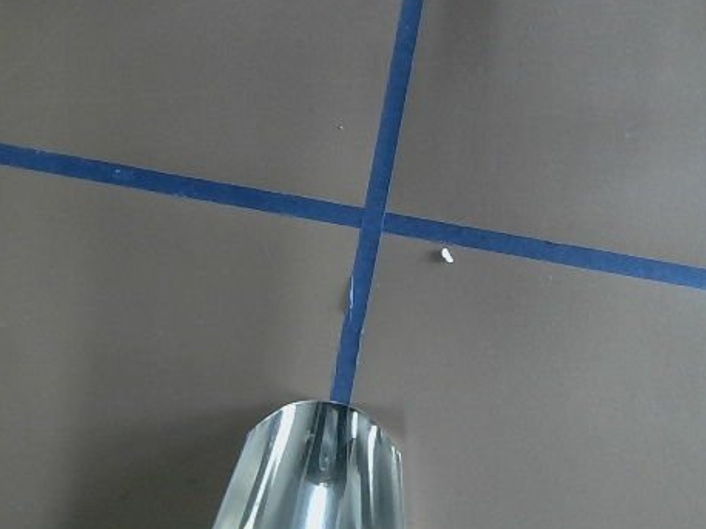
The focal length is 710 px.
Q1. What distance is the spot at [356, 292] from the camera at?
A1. Around 34.2 cm.

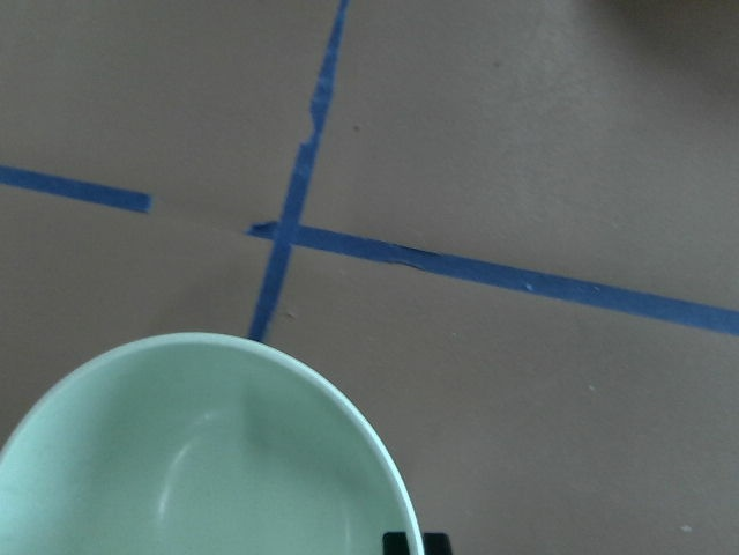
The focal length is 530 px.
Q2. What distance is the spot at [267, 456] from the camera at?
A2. Around 19.9 cm.

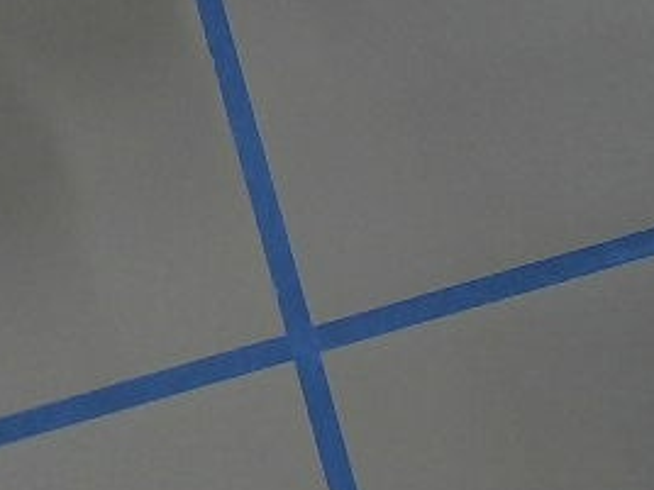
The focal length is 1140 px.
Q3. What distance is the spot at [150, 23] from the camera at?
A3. Around 43.5 cm.

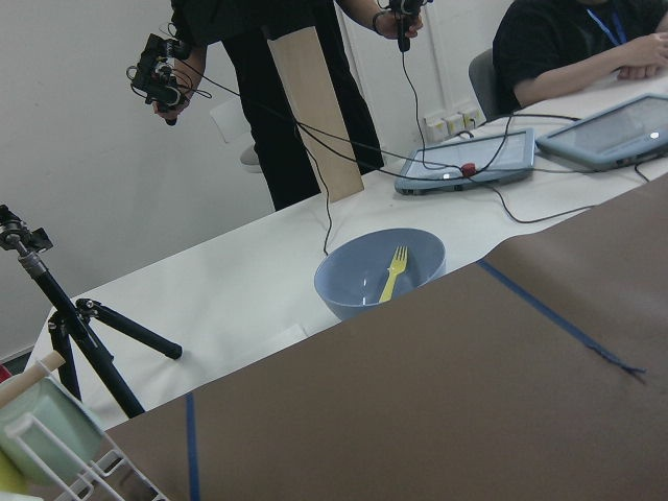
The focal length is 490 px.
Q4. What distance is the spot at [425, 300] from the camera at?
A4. Around 58.7 cm.

